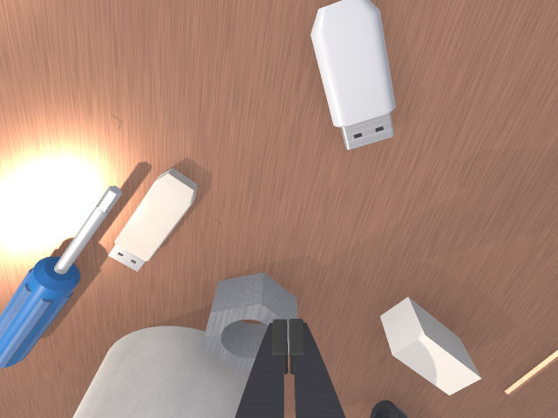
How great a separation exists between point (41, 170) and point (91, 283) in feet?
0.19

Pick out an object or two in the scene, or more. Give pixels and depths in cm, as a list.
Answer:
- block [428, 347]: 14.9 cm
- plug [154, 219]: 13.8 cm
- nut [245, 304]: 14.4 cm
- screwdriver [46, 290]: 14.3 cm

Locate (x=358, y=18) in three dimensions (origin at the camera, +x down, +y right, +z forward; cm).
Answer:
(-5.6, 2.3, 10.2)

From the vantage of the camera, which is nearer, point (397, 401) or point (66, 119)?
point (66, 119)

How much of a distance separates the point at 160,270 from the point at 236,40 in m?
0.10

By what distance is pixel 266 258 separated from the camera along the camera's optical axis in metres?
0.16

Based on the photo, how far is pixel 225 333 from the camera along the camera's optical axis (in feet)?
0.53

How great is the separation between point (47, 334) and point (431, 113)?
0.694 feet

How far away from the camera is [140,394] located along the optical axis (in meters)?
0.14

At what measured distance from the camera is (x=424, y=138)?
0.420ft

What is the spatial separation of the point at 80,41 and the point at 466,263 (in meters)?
0.17

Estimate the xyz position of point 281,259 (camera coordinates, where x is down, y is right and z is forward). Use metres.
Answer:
(0.023, 0.001, 0.156)

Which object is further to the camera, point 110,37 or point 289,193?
point 289,193

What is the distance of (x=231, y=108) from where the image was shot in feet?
0.41

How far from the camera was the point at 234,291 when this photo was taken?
0.15 metres

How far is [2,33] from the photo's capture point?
114mm

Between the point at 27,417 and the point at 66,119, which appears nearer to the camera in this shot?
the point at 66,119

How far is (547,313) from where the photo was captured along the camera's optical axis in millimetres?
169
